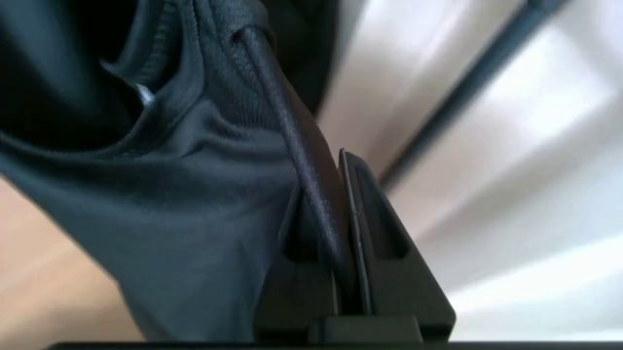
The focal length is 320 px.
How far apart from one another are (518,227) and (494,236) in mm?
45

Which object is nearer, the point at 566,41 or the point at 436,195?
the point at 566,41

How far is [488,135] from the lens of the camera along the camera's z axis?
41.9 centimetres

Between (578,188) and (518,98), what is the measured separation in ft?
0.49

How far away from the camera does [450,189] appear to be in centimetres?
50.8

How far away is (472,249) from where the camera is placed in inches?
22.32

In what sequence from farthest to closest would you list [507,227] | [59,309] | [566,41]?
[59,309] → [507,227] → [566,41]

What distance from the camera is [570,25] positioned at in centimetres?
30.2

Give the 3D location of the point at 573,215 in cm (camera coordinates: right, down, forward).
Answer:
(36.1, 5.5, 41.9)

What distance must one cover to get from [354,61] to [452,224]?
0.33 metres

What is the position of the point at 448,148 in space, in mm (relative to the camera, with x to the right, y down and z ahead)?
(206, -39, 460)

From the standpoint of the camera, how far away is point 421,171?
0.52m

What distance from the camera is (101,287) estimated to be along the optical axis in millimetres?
996

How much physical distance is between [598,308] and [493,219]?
208 mm

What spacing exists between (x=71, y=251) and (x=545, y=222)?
1.27 meters

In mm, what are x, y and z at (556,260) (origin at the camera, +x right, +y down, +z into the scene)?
(381, 131, 474)

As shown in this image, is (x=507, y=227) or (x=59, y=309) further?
(x=59, y=309)

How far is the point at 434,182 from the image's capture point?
516 mm

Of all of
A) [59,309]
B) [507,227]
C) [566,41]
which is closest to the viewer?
[566,41]

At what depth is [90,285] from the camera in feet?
3.25

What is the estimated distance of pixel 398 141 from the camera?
54.8 cm

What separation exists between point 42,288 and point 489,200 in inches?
48.01

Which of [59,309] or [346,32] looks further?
[59,309]
